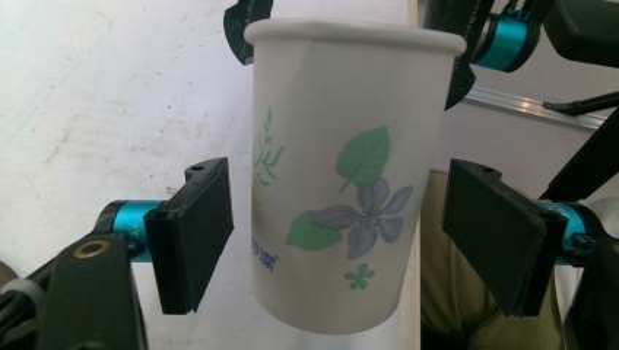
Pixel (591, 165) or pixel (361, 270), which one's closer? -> Pixel (361, 270).
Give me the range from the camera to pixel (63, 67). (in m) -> About 0.286m.
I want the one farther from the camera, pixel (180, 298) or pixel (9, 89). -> Pixel (9, 89).
